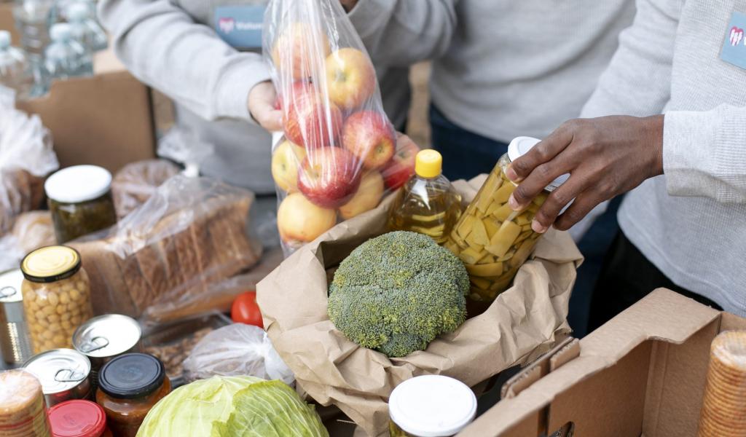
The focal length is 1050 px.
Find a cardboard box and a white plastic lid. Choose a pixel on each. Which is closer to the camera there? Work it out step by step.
Cardboard box: pixel (98, 119), depth ≈ 177.1 cm
White plastic lid: pixel (432, 406), depth ≈ 101.7 cm
Depths: 101.7 < 177.1
Closer: white plastic lid
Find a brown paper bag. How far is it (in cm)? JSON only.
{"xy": [444, 355], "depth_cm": 110.5}
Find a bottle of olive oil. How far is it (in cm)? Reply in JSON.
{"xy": [427, 200], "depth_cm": 122.6}
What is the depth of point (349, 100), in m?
1.27
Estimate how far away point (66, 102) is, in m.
1.74
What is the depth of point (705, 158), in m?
1.13
